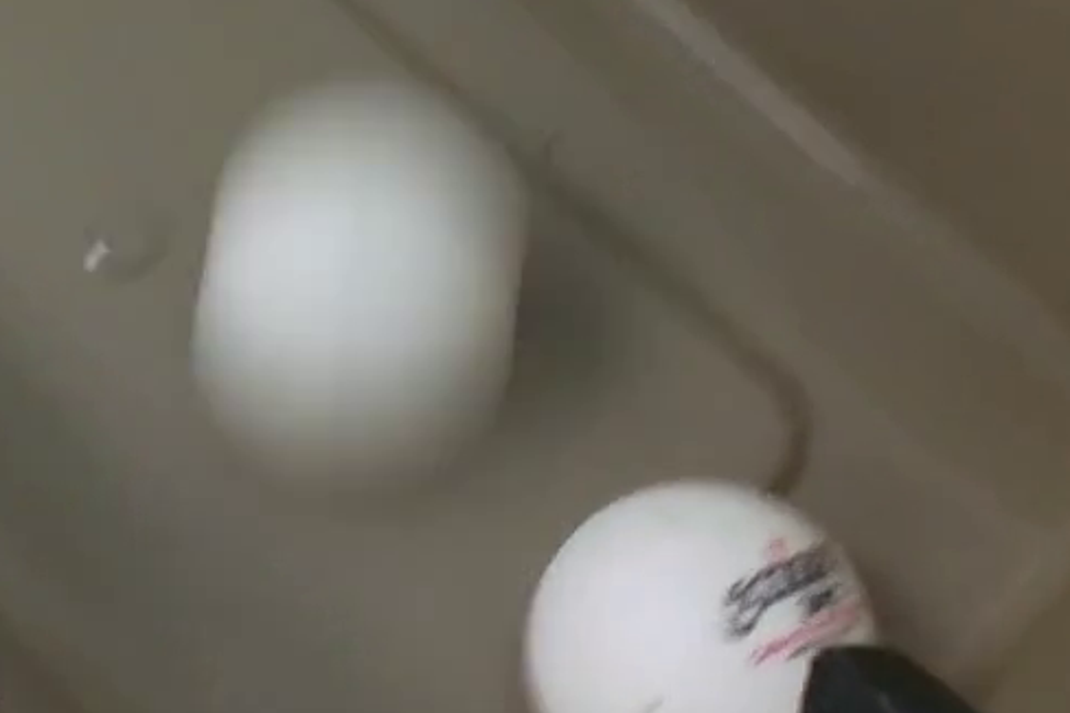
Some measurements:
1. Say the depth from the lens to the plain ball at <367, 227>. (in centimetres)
about 23.5 cm
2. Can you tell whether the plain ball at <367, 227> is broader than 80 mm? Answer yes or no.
no
